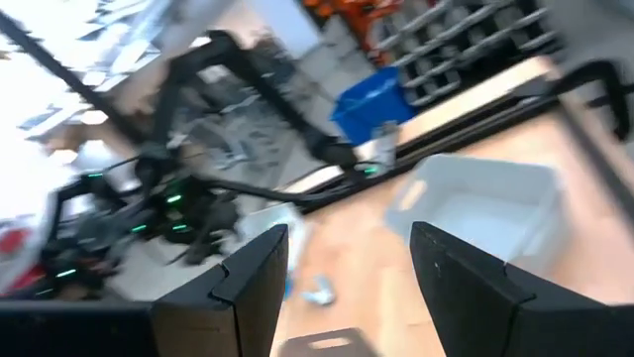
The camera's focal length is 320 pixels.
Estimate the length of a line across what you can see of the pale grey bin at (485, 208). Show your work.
Real size: about 19.8 cm
Edge pixels: (403, 187), (562, 223)
Size in the image = sqrt((562 - 403)^2 + (223 - 187)^2) = 163 px
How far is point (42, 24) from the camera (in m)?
3.20
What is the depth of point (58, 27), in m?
3.30
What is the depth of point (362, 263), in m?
0.54
